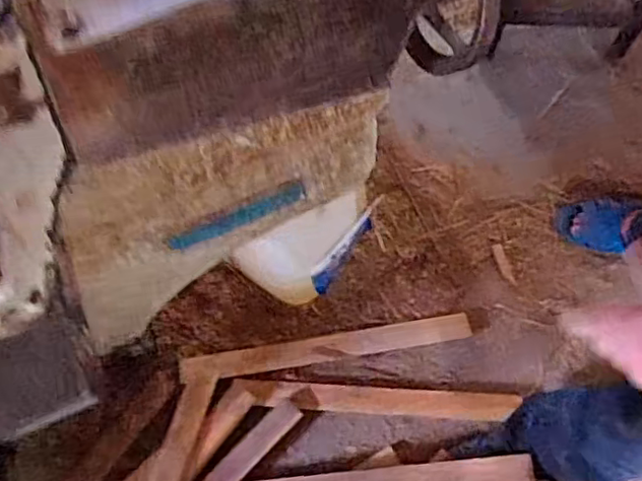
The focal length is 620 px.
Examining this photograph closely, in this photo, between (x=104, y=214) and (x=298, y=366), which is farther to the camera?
(x=298, y=366)

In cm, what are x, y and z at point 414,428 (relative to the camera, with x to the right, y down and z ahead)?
(15.9, 31.9, 105.8)

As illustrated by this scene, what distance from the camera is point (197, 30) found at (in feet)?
1.223

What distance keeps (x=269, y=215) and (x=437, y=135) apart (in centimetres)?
63.5

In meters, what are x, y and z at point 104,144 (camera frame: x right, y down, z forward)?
(-0.154, -0.068, 0.442)

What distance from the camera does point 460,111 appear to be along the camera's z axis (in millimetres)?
1253

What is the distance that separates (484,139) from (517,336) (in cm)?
40.1

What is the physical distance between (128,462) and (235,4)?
2.911 feet

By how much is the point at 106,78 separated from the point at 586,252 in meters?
0.971

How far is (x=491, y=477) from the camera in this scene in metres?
0.953

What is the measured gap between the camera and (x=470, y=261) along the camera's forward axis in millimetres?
1146

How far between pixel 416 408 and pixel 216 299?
1.328ft

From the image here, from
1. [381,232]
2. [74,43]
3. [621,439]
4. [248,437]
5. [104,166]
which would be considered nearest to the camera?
[74,43]

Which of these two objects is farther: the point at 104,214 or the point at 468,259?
the point at 468,259

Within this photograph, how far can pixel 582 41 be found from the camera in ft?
3.984

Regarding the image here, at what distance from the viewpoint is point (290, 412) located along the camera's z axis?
105.5 cm

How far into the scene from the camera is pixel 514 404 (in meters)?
1.049

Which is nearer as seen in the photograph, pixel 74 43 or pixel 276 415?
pixel 74 43

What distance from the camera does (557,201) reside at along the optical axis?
3.838 ft

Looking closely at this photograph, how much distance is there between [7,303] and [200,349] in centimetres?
83.0

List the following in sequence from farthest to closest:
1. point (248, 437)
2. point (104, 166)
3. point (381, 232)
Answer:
point (381, 232) > point (248, 437) > point (104, 166)

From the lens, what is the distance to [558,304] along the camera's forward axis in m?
1.102

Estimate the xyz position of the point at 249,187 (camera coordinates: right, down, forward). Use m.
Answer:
(-0.069, -0.052, 0.605)
